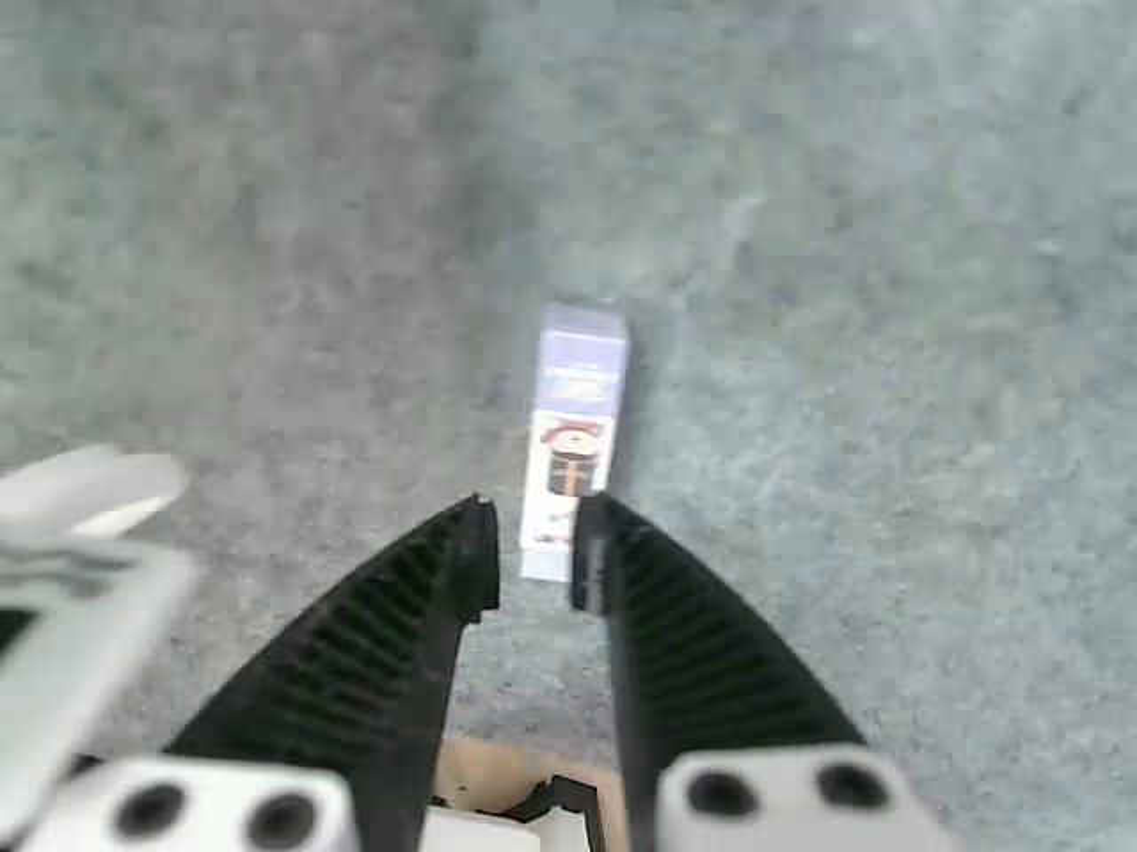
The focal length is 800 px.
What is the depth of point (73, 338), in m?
0.168
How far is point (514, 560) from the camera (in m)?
0.191
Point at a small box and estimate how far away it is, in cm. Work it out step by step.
Position in the image: (578, 418)
Edges: (529, 440), (614, 448)
Size in pixels = √((614 − 529)² + (448 − 440)²) = 85 px
Actual size ≈ 1.7 cm
Distance from the camera = focal length × actual size / size in pixels = 800 × 1.7 / 85 = 16.0 cm
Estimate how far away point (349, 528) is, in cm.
18.7
